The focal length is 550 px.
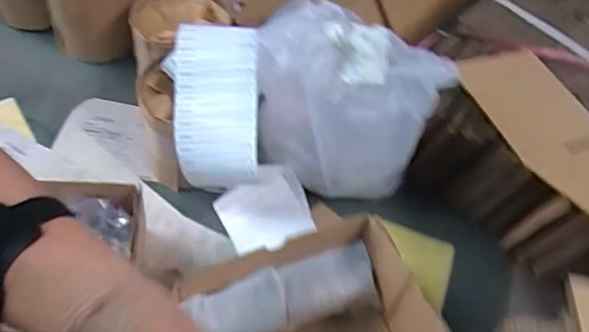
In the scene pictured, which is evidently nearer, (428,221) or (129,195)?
(129,195)

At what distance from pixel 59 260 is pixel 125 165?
34.7cm

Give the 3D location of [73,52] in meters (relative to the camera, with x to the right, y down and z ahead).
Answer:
(-0.311, -0.160, 0.741)

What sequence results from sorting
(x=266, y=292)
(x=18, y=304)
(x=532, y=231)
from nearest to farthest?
(x=18, y=304) → (x=266, y=292) → (x=532, y=231)

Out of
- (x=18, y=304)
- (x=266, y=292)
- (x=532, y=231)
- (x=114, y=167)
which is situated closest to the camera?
(x=18, y=304)

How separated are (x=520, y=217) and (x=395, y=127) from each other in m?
0.17

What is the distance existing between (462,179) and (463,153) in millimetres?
35

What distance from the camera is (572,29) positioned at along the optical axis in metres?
0.69

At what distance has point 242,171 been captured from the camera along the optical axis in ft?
1.71

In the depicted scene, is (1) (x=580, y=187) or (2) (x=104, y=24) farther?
(2) (x=104, y=24)

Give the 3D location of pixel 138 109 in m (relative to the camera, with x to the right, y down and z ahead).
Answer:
(-0.201, -0.073, 0.689)

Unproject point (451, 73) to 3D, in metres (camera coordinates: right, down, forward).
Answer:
(0.138, -0.083, 0.490)

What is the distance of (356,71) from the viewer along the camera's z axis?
0.50m

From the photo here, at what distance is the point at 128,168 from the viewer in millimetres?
635

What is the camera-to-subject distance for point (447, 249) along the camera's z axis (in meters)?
0.60

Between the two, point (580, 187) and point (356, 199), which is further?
point (356, 199)

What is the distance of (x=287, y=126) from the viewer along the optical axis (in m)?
0.58

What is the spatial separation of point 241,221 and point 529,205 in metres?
0.30

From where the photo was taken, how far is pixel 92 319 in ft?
0.94

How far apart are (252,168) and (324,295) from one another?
0.14m

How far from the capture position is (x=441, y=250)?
60.3 centimetres

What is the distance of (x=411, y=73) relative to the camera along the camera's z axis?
498 millimetres

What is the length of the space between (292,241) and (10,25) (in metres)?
0.55
